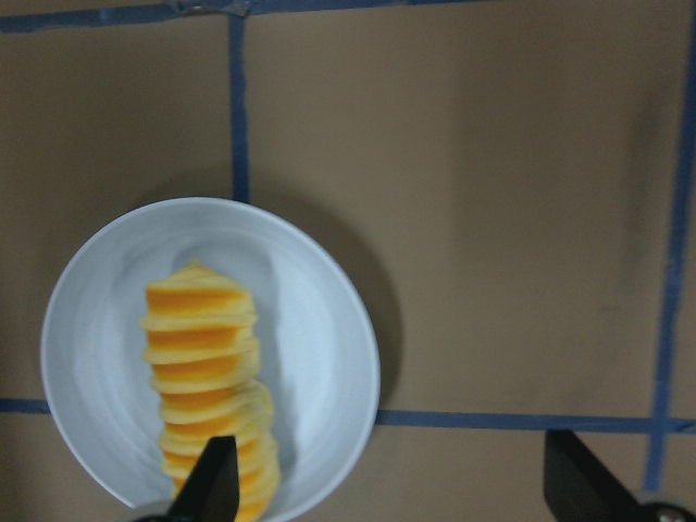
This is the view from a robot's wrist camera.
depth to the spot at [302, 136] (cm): 28.6
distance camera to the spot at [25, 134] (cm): 30.6
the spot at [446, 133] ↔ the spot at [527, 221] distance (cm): 6.6
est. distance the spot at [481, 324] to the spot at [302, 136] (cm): 14.8
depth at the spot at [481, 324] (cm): 29.2
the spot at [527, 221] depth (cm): 28.0
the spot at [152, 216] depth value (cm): 28.3
